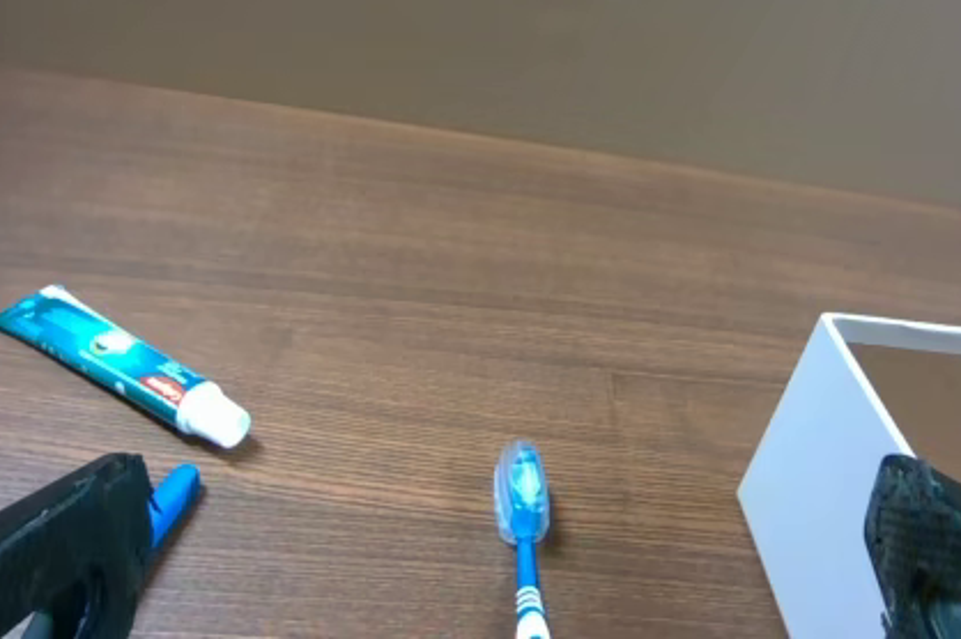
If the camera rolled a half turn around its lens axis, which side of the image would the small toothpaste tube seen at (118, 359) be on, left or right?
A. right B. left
A
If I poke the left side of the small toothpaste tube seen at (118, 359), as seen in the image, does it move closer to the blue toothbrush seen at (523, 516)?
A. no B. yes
B
